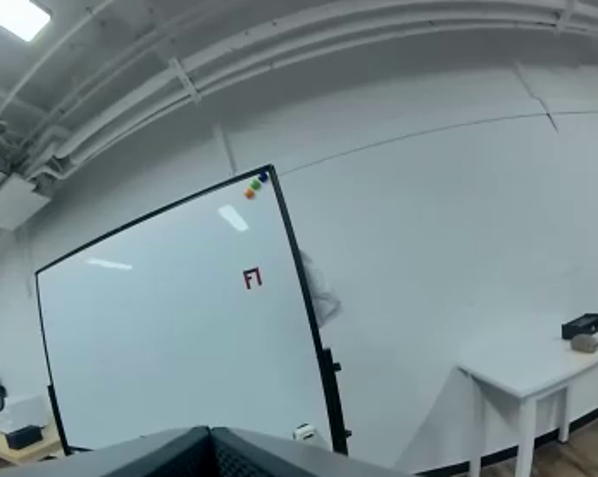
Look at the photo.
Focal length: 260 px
What's the distance to the surface at column 186, row 186 from the camera position? [m] Round it. Tell me briefly. -> 1.9 metres.
Looking at this photo, what's the depth of the surface at column 330, row 295? [m] Round it. Tell me briefly. -> Roughly 0.8 metres.
From the camera's point of view, is the surface at column 255, row 276 more than 1.3 metres away? (Y/N) -> N
Tell me how far it is between the surface at column 424, row 291 and the surface at column 255, row 276. [m] Round it. Tell me briefly. -> That's roughly 1.2 metres.
How far away from the viewer does the surface at column 404, row 272 sit? [m] Round it. Tell me briefly. -> 1.6 metres, roughly.
